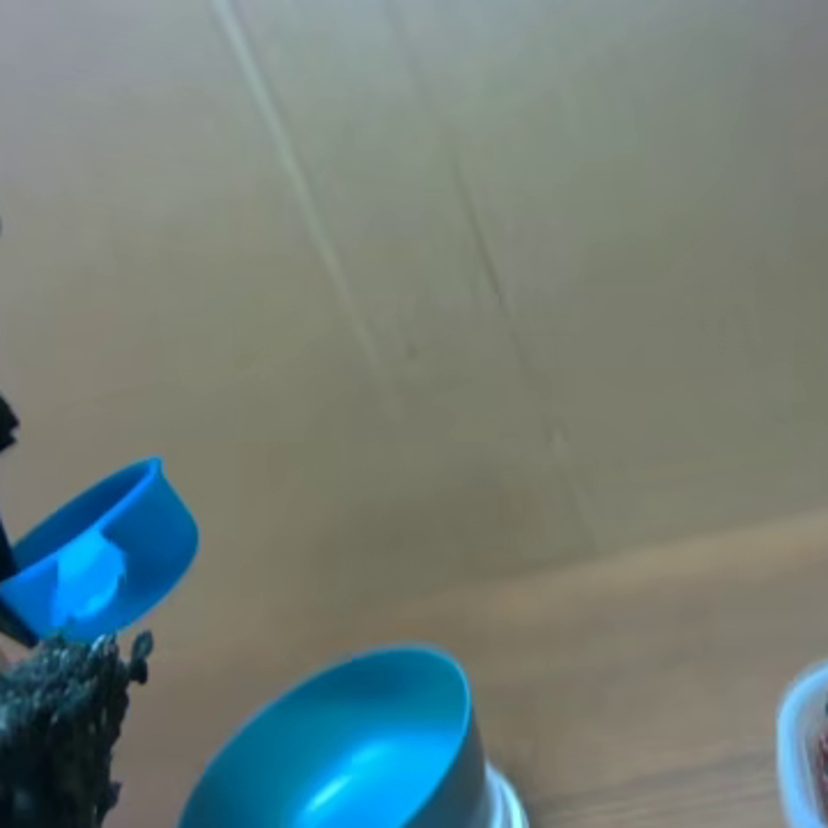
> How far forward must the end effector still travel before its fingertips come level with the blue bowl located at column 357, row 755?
10 in
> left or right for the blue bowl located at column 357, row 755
left
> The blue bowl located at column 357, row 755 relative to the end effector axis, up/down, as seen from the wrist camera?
down 12 in
